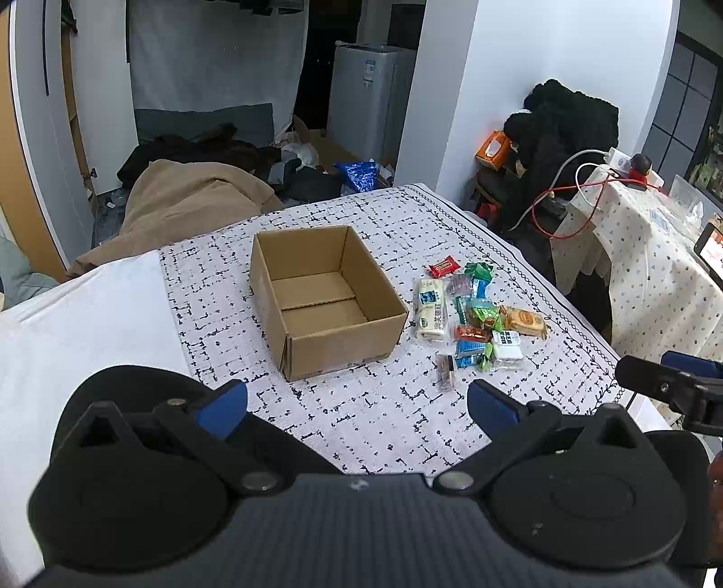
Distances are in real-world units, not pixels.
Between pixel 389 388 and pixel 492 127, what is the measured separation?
1.123 metres

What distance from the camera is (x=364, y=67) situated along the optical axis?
4.379 feet

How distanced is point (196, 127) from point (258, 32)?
68.6 cm

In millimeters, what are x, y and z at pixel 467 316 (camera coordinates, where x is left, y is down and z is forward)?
(-184, 27, 537)

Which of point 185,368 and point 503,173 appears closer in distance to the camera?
point 185,368

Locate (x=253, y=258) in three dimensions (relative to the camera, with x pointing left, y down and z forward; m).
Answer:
(0.154, -0.062, 0.479)

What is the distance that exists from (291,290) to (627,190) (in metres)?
0.724

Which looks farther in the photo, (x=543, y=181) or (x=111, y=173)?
(x=111, y=173)

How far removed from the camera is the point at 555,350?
0.522 meters

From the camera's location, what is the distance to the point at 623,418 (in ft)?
0.225

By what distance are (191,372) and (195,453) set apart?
1.294ft

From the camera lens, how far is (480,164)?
1206 mm

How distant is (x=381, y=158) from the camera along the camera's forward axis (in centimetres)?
159.8

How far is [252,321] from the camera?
1.584ft

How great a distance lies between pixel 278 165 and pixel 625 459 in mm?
1702

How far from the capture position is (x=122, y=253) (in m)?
0.657

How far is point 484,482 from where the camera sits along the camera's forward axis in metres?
0.058

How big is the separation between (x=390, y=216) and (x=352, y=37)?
1896mm

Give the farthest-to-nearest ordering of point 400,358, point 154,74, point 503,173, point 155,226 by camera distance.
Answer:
1. point 154,74
2. point 503,173
3. point 155,226
4. point 400,358

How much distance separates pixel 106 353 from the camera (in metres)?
0.401

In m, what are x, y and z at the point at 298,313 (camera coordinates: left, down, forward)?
(0.090, 0.020, 0.505)

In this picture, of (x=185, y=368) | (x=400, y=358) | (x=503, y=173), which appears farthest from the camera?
(x=503, y=173)

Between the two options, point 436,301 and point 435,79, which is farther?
point 435,79
